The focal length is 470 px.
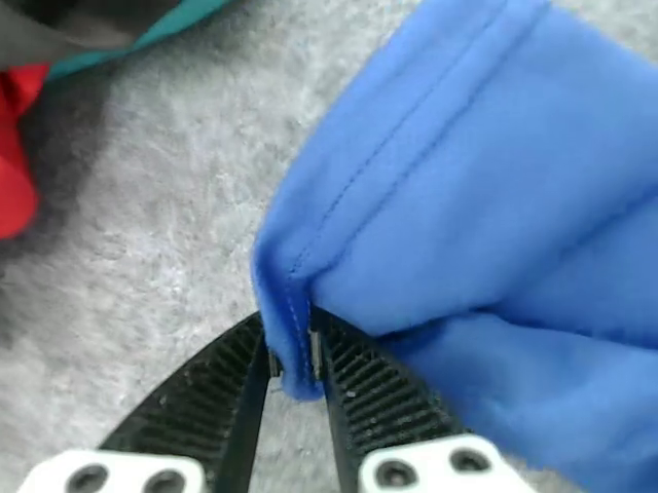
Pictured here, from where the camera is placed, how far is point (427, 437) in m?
0.084

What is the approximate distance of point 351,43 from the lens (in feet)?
0.392

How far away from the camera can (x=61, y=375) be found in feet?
0.425

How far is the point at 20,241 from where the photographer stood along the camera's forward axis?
124mm

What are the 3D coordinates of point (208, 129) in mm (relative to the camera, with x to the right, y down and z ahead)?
(-29, -29, 122)

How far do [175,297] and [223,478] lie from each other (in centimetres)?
6.0

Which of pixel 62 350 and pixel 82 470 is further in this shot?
pixel 62 350

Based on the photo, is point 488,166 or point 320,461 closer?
point 488,166

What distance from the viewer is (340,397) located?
9.4cm

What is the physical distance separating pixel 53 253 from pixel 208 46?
68mm

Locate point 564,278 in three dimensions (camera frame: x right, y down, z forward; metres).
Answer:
(0.060, 0.009, 0.116)

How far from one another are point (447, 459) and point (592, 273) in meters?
0.067

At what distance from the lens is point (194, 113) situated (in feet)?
0.397

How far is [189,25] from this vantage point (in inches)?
4.63

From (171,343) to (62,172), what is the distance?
0.053m

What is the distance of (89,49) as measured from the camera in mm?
82

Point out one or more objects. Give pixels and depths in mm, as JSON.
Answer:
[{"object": "blue shirt", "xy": [483, 185], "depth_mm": 109}]

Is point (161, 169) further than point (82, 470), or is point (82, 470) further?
point (161, 169)
